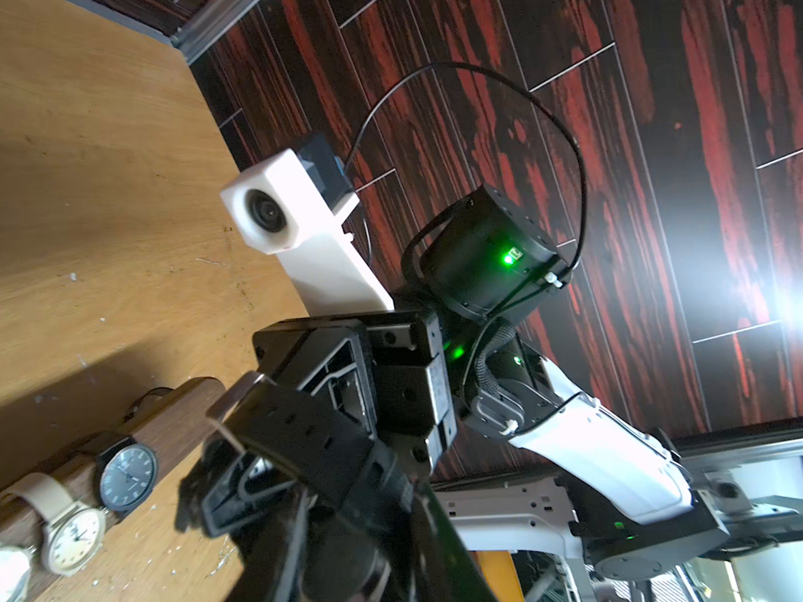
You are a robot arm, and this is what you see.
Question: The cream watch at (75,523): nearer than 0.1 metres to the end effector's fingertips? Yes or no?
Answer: No

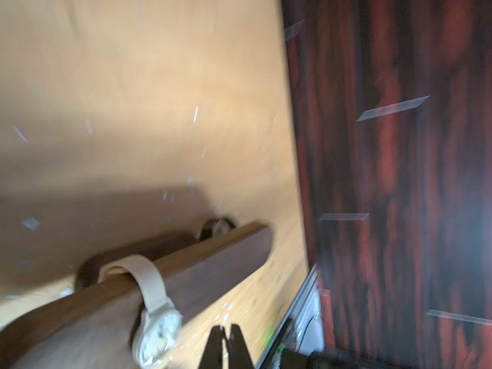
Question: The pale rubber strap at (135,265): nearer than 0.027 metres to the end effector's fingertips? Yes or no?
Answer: No

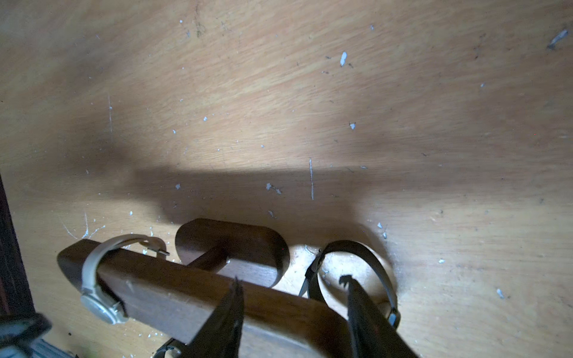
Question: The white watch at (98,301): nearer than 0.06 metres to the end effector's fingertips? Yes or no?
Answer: No

